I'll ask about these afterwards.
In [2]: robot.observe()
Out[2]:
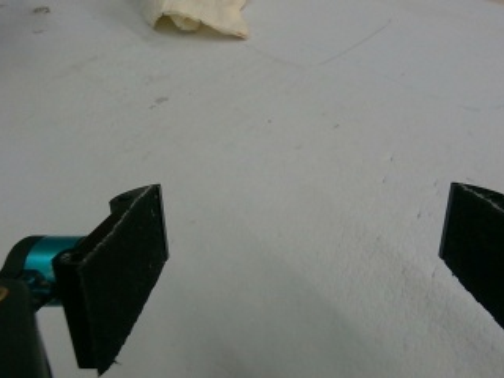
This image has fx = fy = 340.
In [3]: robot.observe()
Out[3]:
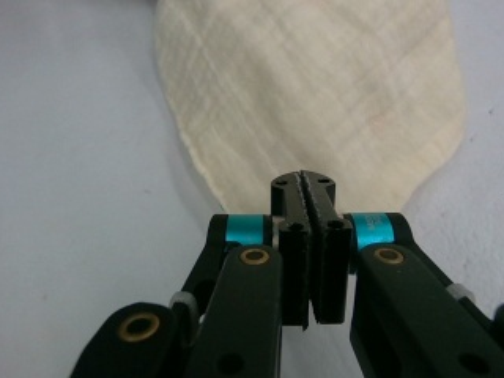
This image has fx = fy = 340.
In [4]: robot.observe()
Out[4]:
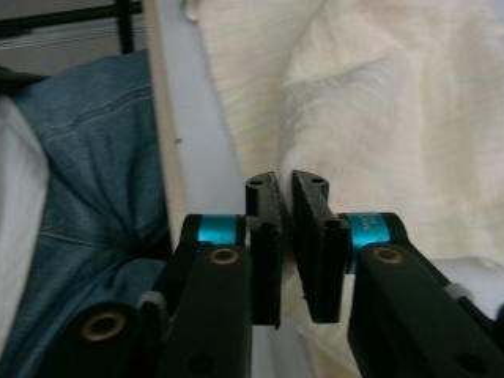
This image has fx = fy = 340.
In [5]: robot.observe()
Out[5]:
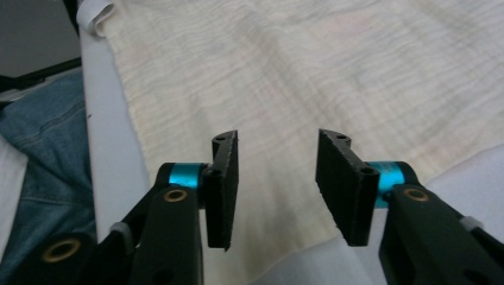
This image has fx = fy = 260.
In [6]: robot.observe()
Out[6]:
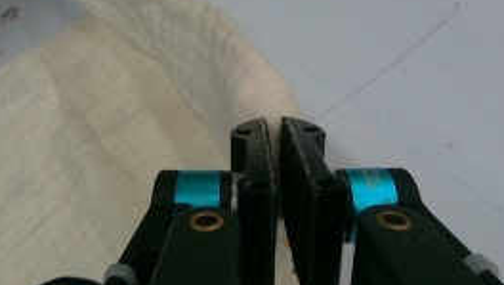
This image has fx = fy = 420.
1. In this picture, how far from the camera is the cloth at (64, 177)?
23.8 cm
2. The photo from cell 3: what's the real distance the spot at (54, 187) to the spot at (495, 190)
17.7 cm
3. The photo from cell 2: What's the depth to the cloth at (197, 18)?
30.0 cm
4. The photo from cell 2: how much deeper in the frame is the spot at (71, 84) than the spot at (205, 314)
12.8 cm
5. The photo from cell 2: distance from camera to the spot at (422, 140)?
20.9 cm
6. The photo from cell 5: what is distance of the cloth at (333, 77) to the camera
17.7 cm
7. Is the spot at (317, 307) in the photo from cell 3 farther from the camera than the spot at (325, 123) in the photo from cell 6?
no
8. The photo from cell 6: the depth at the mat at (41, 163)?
24.9 cm
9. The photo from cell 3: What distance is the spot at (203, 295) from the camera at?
6.7 cm
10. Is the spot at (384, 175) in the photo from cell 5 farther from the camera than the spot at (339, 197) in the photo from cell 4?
no
